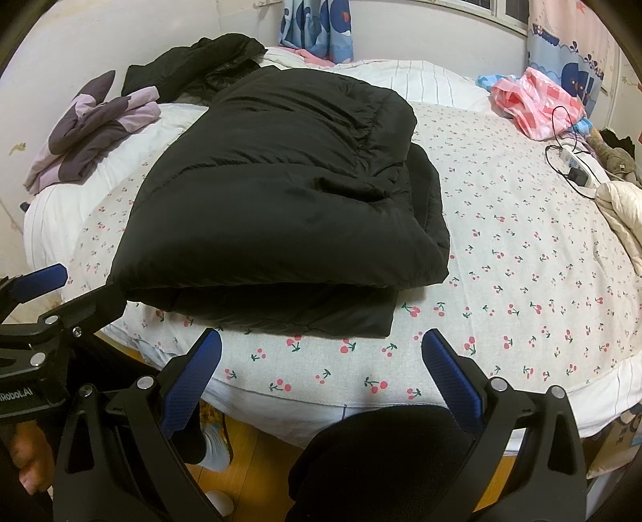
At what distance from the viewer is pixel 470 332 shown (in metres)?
0.169

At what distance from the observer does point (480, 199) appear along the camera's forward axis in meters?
0.269

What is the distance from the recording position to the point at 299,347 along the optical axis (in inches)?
6.75

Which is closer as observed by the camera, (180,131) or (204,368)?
(204,368)

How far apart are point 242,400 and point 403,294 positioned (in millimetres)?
151

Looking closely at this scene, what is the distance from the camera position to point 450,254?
8.67 inches

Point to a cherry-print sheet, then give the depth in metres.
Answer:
(522, 261), 0.207 metres

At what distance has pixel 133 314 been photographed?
0.578 feet

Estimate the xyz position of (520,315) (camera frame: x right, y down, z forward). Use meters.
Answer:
(0.189, 0.050, 0.170)

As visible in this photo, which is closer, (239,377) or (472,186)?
(239,377)

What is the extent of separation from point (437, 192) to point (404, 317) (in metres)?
0.132

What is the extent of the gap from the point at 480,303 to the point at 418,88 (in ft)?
2.390

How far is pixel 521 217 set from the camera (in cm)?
24.5

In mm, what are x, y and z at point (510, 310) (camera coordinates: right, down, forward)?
(179, 45, 176)

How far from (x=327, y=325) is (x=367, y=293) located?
0.120ft

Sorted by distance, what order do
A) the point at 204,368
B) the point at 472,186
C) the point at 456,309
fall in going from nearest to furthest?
the point at 204,368 < the point at 456,309 < the point at 472,186

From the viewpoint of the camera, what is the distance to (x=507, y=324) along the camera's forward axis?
167 millimetres

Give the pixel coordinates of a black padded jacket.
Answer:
(281, 200)

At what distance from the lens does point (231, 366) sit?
162mm
